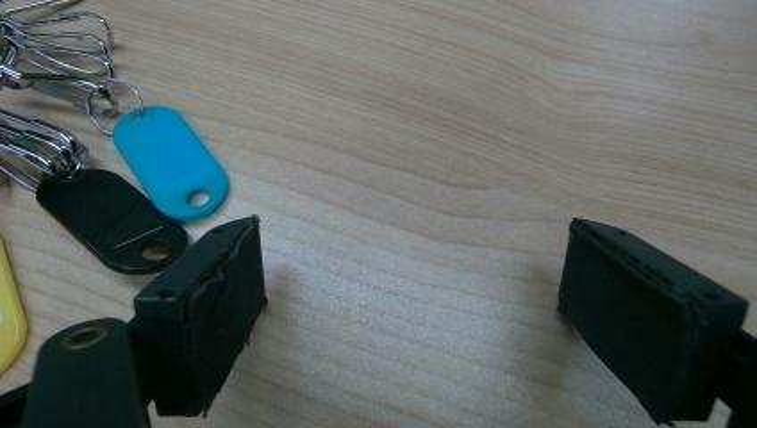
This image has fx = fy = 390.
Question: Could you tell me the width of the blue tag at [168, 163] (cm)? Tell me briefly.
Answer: Probably around 2.2 cm.

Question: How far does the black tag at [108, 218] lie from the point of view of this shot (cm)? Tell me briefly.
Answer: Around 11.0 cm.

